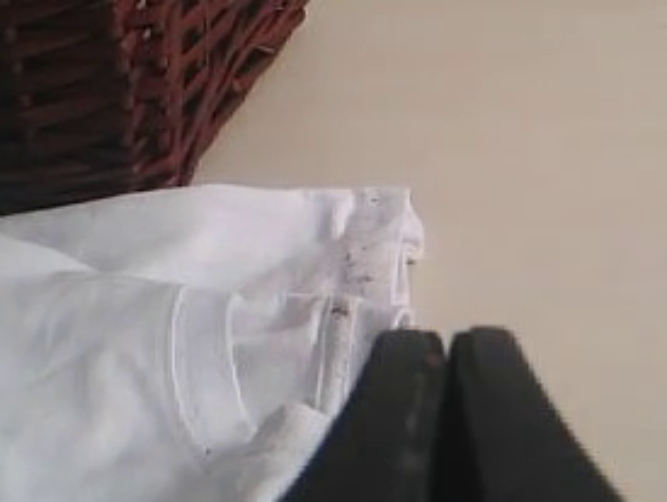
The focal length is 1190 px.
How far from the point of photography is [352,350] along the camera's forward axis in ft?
1.380

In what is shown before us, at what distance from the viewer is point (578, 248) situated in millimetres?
464

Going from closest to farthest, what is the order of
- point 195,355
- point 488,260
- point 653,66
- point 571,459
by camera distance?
point 571,459 → point 195,355 → point 488,260 → point 653,66

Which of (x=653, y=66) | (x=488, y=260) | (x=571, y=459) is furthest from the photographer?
(x=653, y=66)

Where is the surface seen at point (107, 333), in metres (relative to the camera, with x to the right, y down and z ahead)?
(-0.074, 0.026, 0.413)

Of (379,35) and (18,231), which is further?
(379,35)

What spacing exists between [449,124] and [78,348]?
0.698 feet

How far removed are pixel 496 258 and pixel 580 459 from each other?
37.5 centimetres

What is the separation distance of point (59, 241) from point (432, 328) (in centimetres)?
14.3

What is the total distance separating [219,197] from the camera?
467 mm

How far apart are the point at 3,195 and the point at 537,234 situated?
0.697 feet

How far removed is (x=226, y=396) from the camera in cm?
41.0

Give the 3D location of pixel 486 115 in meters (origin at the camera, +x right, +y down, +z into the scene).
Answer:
(0.071, -0.063, 0.553)

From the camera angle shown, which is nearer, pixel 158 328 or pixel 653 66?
pixel 158 328

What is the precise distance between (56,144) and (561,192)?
0.668ft

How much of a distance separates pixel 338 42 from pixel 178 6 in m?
0.166

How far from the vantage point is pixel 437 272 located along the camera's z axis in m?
0.460

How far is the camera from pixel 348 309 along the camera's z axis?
0.441 m

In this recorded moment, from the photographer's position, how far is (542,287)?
447 millimetres

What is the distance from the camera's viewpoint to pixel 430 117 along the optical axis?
554 millimetres

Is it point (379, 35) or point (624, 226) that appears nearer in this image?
point (624, 226)

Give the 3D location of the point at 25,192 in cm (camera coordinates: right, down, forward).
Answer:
(-12.1, -2.4, 48.9)

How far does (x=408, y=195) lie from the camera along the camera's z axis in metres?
0.496
